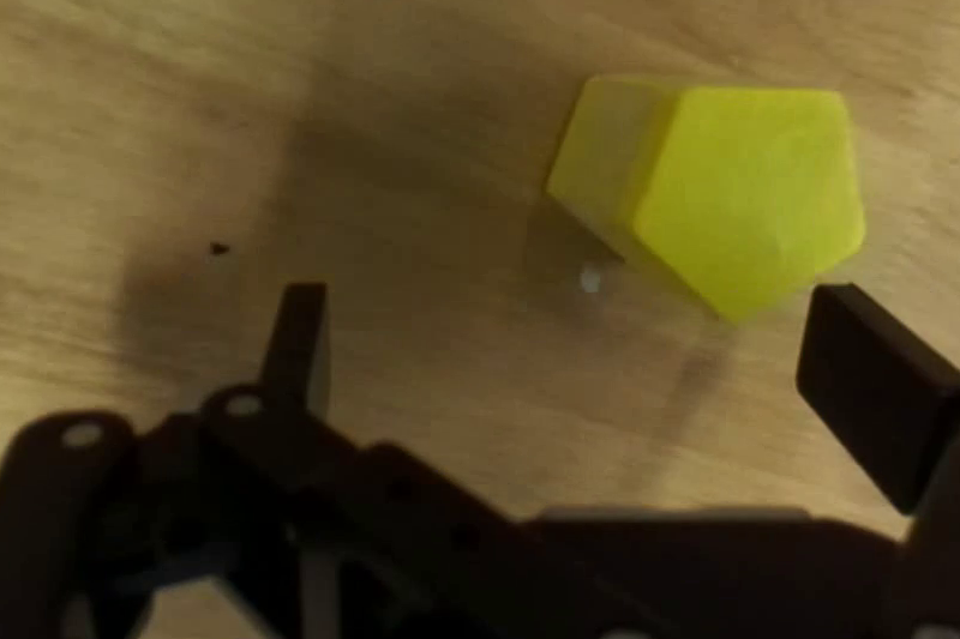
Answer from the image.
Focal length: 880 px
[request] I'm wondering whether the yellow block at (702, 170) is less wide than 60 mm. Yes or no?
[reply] Yes
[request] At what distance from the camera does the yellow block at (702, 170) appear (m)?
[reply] About 0.134 m
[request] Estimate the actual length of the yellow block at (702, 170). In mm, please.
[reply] About 55 mm
